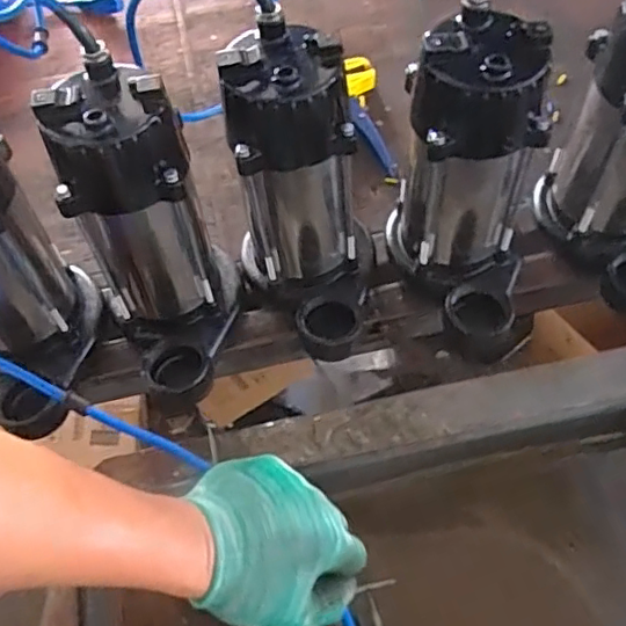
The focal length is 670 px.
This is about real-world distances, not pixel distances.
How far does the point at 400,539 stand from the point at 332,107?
433 millimetres

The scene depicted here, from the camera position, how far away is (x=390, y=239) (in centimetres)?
62.9

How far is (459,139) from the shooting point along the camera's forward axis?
18.20 inches

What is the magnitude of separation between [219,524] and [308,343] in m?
0.17

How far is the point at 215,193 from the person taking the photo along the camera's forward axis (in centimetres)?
69.9

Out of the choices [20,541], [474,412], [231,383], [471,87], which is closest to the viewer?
[20,541]

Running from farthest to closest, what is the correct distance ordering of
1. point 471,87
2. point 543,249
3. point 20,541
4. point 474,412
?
point 543,249 > point 474,412 > point 471,87 > point 20,541

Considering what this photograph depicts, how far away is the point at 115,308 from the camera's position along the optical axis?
1.950 ft

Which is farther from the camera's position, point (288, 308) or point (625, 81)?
point (288, 308)

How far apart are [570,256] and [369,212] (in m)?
0.20

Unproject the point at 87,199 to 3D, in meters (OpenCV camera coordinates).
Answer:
(-0.152, -0.076, 0.451)

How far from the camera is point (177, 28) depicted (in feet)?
2.62

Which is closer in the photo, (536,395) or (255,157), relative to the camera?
(255,157)

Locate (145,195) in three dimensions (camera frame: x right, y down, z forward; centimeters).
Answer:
(-11.4, -8.0, 45.3)

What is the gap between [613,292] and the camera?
585 mm

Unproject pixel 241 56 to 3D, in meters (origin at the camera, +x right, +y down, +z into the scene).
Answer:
(-0.048, -0.172, 0.446)

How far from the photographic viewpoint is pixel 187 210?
0.60 m

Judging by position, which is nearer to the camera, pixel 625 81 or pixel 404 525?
pixel 625 81

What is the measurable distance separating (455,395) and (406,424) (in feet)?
0.16

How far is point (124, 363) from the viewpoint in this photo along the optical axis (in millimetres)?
581

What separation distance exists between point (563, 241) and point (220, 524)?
39.5cm

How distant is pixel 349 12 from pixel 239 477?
0.59 metres

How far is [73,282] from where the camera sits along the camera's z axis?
59.7 centimetres
